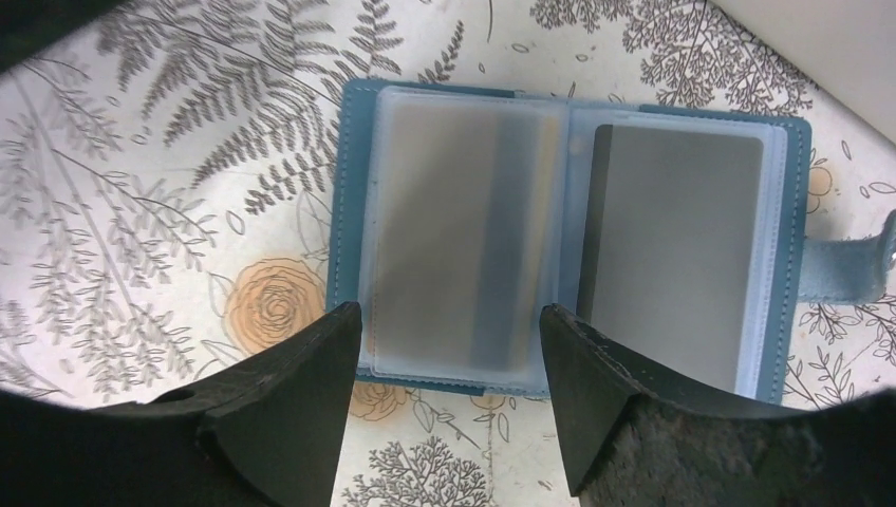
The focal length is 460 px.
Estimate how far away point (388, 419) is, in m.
0.17
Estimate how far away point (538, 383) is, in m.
0.16
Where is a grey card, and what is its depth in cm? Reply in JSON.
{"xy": [673, 192], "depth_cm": 14.8}
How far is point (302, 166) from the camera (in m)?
0.16
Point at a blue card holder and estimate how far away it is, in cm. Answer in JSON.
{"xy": [804, 269], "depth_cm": 15.5}
